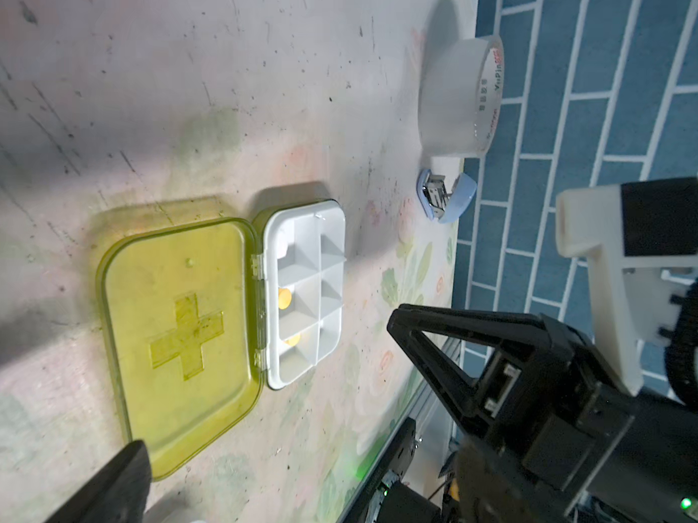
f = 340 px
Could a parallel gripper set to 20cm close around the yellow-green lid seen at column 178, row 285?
yes
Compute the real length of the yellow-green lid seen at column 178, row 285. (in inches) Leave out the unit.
4.1
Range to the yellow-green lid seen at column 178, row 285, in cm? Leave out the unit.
14.4
